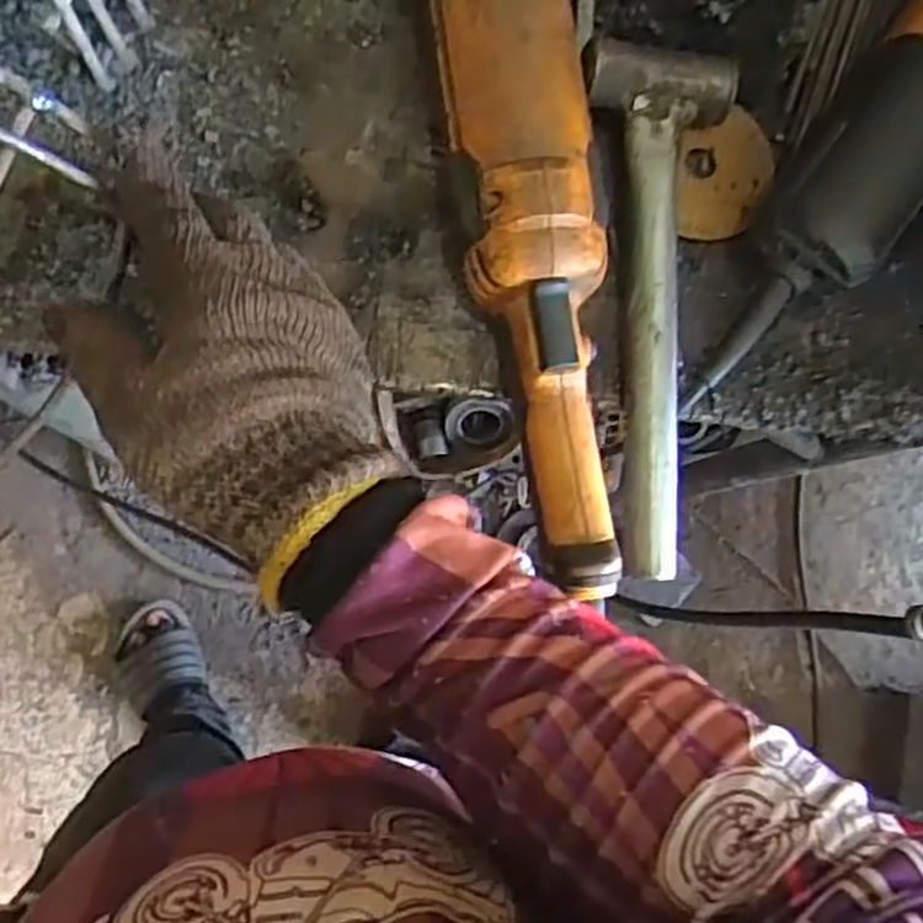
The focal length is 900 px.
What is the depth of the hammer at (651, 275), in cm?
40.8
